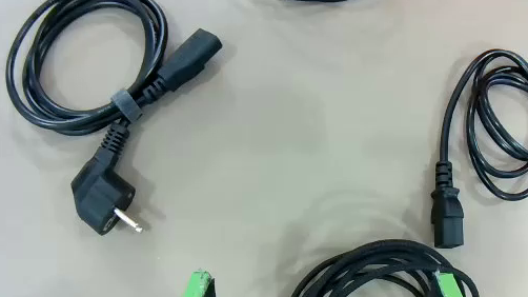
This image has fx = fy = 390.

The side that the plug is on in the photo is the right.
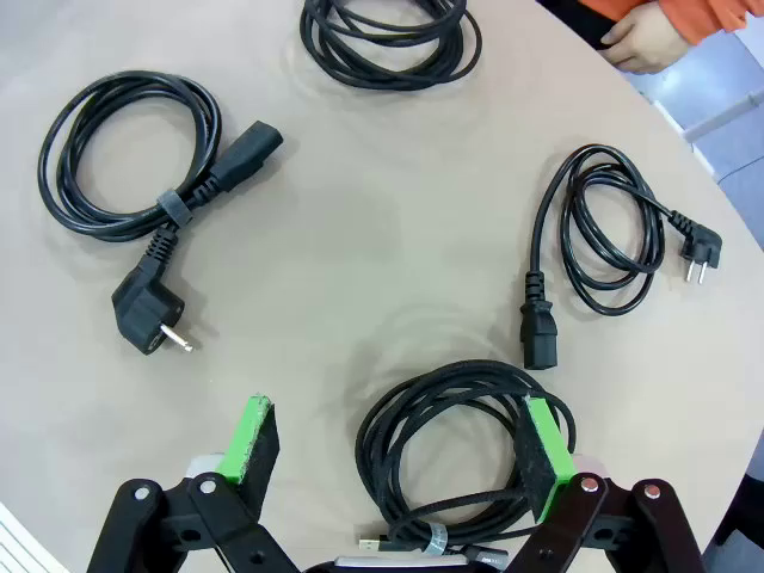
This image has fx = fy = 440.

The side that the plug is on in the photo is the right.
